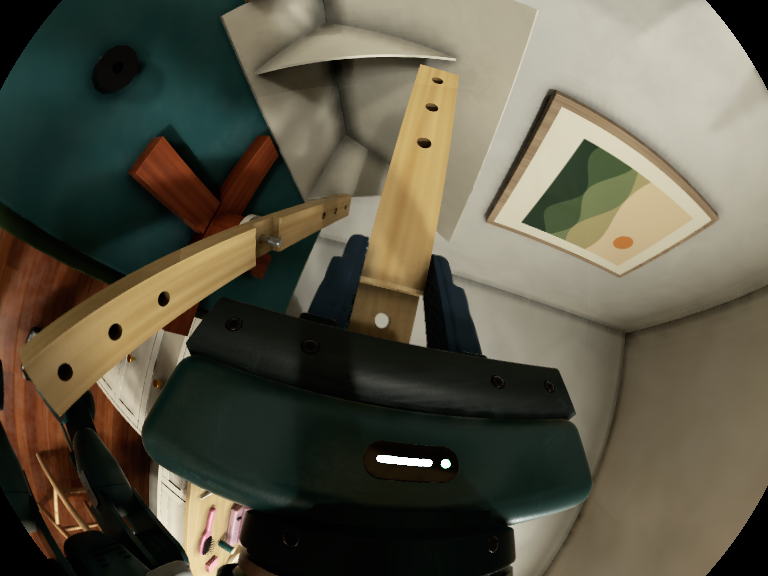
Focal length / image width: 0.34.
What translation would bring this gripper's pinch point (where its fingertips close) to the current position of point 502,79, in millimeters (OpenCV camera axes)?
(102, -175, 16)

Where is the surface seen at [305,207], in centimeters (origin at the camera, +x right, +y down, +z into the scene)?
(-9.1, -9.3, 28.3)

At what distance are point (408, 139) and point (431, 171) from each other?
2.9 cm

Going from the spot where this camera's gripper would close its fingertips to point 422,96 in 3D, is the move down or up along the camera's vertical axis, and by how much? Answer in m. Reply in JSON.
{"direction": "up", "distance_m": 0.132}

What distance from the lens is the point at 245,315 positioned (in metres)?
0.06

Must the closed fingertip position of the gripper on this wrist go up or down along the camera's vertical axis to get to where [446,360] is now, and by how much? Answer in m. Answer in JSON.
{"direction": "down", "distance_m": 0.036}

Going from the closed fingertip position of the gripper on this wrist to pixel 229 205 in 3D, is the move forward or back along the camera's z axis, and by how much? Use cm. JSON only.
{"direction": "forward", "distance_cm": 8.0}

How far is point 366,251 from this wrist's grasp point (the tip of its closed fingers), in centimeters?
2.4

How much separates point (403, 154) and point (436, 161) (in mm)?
22

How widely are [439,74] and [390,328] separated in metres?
0.21

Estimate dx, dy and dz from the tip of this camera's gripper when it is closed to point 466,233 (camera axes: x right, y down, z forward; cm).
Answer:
(26.4, -16.2, 66.2)

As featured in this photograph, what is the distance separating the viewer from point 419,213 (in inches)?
5.83

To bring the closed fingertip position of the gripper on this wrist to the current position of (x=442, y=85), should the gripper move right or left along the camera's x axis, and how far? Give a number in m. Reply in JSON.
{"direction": "right", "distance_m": 0.041}

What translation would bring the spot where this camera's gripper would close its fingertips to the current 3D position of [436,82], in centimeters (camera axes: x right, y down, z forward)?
(3.8, -16.3, 2.3)

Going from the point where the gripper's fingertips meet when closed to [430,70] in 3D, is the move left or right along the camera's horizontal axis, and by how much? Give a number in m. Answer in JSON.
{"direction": "right", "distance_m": 0.033}

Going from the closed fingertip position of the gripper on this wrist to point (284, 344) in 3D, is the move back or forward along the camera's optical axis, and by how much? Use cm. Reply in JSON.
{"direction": "back", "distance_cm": 9.4}

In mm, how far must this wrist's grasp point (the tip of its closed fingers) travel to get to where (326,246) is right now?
1113

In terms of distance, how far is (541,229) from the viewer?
61.4 centimetres

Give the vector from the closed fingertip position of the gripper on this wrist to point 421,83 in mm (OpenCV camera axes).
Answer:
(23, -150, 14)

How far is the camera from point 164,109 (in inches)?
4.75
